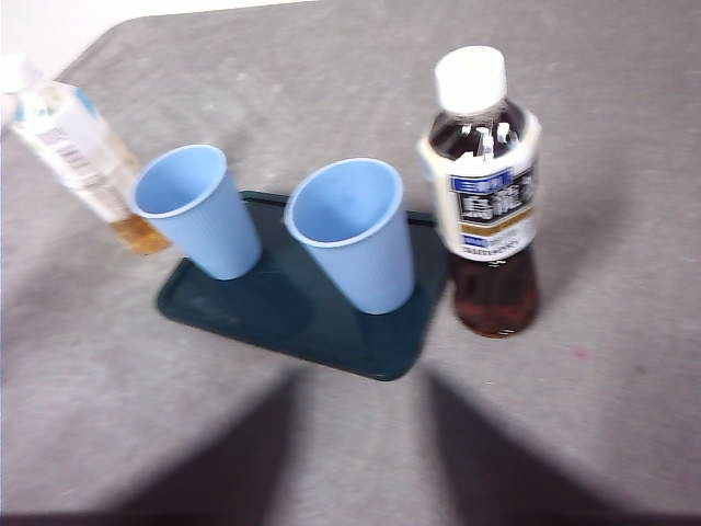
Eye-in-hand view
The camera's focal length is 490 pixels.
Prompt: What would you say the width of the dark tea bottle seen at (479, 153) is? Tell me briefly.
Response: 5.2cm

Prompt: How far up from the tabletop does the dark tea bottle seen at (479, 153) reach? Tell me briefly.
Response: It stands 19.9cm high.

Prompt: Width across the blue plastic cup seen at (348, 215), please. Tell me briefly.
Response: About 7.1cm across.

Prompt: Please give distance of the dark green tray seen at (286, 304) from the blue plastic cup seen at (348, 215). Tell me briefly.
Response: I'd say 9.7cm.

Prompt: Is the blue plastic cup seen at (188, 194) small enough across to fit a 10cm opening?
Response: Yes.

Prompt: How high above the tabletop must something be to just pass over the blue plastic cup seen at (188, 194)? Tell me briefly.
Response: It reaches 10.2cm.

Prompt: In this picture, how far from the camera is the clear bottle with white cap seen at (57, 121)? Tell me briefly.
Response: The clear bottle with white cap seen at (57, 121) sits about 37.8cm away.

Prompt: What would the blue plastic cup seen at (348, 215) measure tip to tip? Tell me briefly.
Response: 11.3cm or so.

